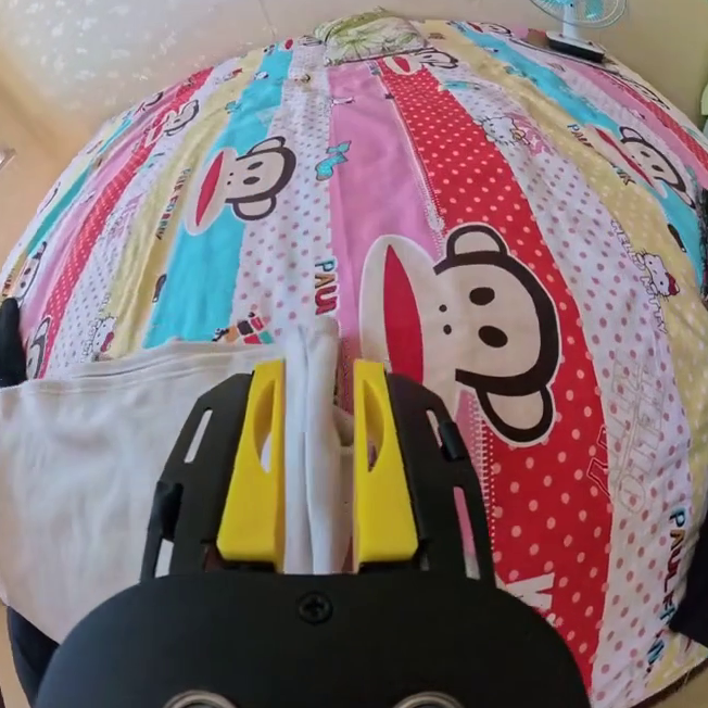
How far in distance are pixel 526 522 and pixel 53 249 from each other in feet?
3.006

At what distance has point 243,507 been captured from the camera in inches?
2.44

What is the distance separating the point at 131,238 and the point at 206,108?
0.471m

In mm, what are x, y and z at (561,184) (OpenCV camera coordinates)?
(250, -200, 287)

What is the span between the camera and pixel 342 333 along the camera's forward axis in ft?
0.822

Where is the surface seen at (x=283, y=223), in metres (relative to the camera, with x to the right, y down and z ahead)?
(-0.077, -0.152, 0.328)

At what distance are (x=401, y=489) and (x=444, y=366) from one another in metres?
0.165

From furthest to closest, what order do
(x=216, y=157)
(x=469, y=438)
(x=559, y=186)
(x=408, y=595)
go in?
(x=216, y=157) → (x=559, y=186) → (x=469, y=438) → (x=408, y=595)

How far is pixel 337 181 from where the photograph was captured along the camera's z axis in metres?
0.338

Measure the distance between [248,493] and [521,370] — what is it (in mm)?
217

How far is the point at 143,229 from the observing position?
37.9 cm

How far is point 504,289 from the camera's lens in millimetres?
245

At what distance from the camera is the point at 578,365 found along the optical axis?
0.211 meters

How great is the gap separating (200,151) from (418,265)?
0.479 meters

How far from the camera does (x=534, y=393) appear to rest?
20.8cm

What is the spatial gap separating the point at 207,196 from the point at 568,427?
1.631 feet

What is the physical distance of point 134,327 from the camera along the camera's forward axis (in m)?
0.299

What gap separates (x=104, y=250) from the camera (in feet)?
1.262

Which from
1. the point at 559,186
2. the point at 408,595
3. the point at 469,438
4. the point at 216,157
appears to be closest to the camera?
the point at 408,595

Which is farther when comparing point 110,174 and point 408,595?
point 110,174

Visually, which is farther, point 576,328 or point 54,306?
point 54,306

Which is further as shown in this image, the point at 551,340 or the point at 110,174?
the point at 110,174

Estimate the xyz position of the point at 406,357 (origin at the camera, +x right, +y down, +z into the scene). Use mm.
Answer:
(40, 3, 232)
